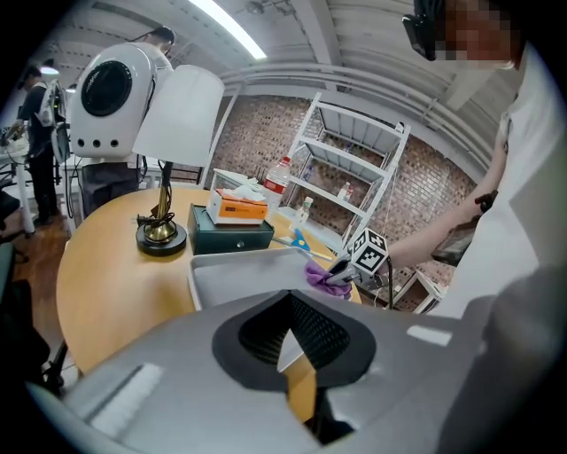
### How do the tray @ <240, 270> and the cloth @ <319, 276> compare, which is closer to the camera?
The tray

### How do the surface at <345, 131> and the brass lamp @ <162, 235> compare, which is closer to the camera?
The brass lamp @ <162, 235>

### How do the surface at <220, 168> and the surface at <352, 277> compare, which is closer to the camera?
The surface at <352, 277>

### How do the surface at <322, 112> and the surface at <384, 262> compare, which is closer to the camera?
The surface at <384, 262>

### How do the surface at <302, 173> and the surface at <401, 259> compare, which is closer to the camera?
The surface at <401, 259>

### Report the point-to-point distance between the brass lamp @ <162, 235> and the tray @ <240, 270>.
About 20.8 centimetres

